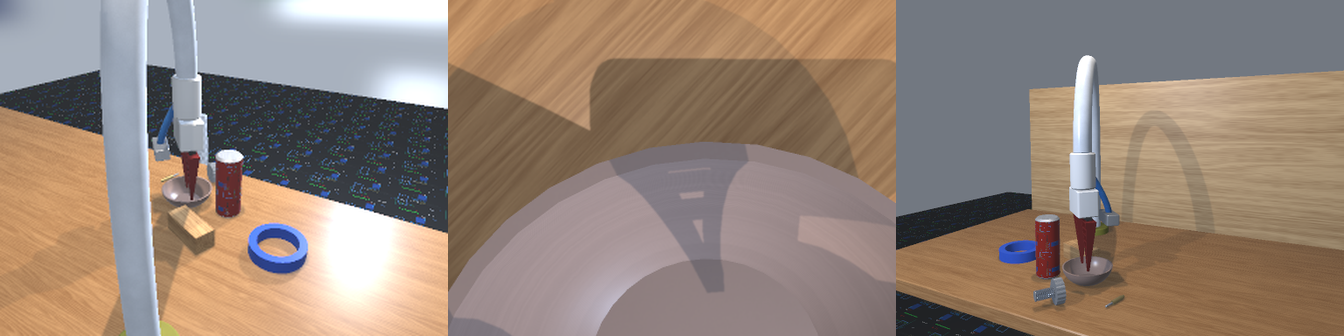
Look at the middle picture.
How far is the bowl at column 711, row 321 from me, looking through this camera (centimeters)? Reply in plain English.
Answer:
Somewhere near 11.7cm.
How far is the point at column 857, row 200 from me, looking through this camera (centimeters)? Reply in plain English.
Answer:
Somewhere near 8.6cm.
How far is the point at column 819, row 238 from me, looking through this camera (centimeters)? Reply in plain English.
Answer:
Somewhere near 10.5cm.
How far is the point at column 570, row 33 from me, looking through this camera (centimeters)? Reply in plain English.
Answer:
Somewhere near 12.4cm.
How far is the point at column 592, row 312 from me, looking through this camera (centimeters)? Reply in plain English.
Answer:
Somewhere near 11.6cm.
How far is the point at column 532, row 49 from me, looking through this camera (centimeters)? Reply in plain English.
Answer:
Somewhere near 12.4cm.
